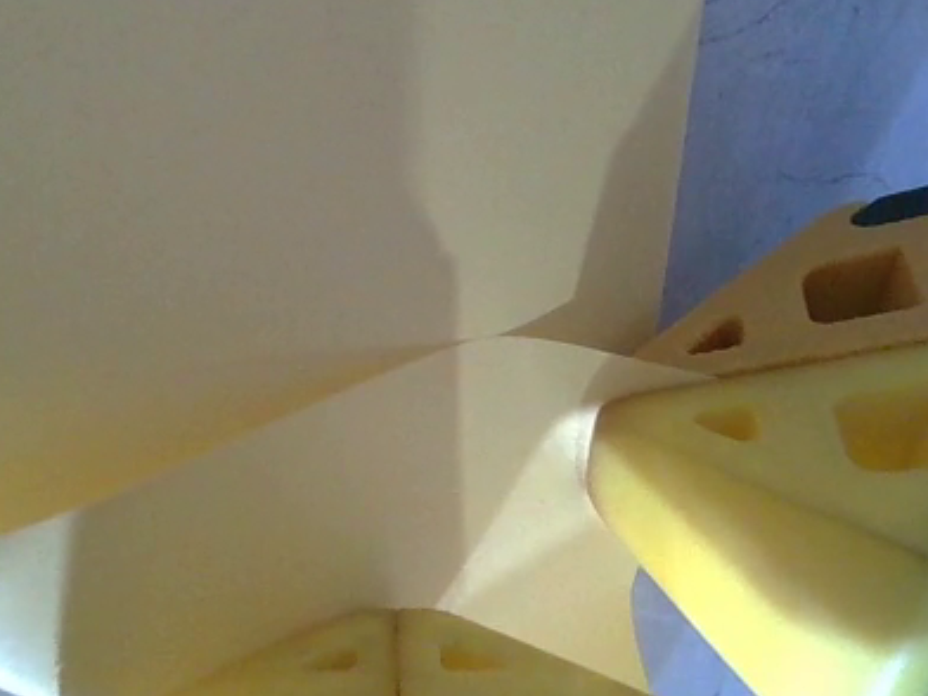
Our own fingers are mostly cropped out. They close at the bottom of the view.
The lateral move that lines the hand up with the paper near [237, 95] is 0.012 metres to the left.
